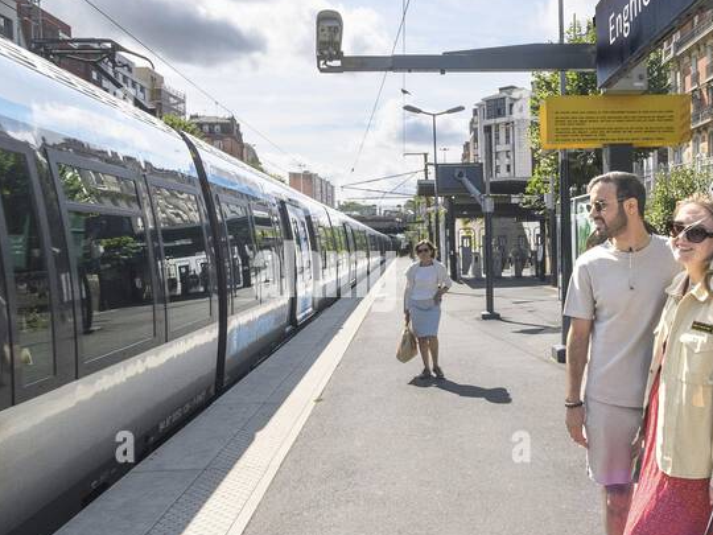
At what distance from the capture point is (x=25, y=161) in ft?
14.9

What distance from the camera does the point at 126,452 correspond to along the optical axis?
5844 mm

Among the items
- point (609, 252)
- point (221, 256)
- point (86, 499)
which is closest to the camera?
point (609, 252)

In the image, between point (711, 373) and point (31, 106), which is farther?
point (31, 106)

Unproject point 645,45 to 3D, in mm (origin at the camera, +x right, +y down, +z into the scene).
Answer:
(1471, -1115, 4100)

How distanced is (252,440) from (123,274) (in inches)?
71.5

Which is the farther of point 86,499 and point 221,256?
point 221,256

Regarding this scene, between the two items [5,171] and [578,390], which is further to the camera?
[5,171]

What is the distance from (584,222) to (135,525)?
975 cm

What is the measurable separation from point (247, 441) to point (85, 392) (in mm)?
1874

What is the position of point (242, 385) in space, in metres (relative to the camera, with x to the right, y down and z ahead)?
(-1.42, 1.47, 9.17)

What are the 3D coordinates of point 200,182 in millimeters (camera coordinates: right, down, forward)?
(-1846, -946, 8913)

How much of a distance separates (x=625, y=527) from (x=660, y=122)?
15.6 feet

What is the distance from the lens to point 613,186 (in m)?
3.26

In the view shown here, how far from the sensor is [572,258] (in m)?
14.3

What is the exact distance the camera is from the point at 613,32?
15.4 feet

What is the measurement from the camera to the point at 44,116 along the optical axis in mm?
4969

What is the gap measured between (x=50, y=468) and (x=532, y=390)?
5.90 metres

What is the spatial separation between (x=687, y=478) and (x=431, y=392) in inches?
238

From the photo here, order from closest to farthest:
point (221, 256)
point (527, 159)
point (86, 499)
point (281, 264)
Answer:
point (86, 499) < point (221, 256) < point (281, 264) < point (527, 159)

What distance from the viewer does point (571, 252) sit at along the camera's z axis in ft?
43.6

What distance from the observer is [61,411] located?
456cm

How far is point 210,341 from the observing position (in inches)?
339
